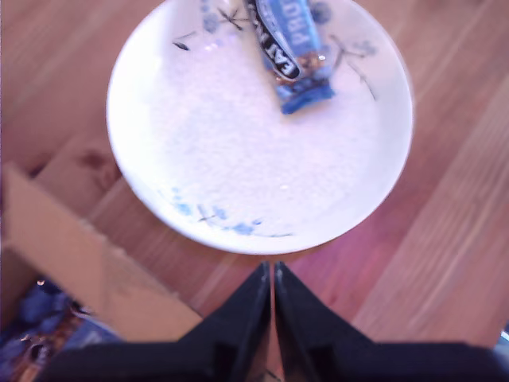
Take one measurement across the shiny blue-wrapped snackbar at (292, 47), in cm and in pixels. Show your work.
Physical span ≈ 4.9 cm
Opposite edges: (263, 58), (319, 38)
Apparent span = √((319 - 263)² + (58 - 38)²) = 59 px
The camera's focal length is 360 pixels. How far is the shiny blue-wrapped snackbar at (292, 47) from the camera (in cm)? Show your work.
Distance from the camera = focal length × physical span / apparent span = 360 × 4.9 / 59 = 29.9 cm
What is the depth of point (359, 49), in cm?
29.6
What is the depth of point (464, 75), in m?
0.318
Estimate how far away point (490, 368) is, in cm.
5.2
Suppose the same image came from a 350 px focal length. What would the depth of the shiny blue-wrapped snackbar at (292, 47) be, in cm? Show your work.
Distance from the camera = focal length × physical span / apparent span = 350 × 4.9 / 59 = 29.1 cm
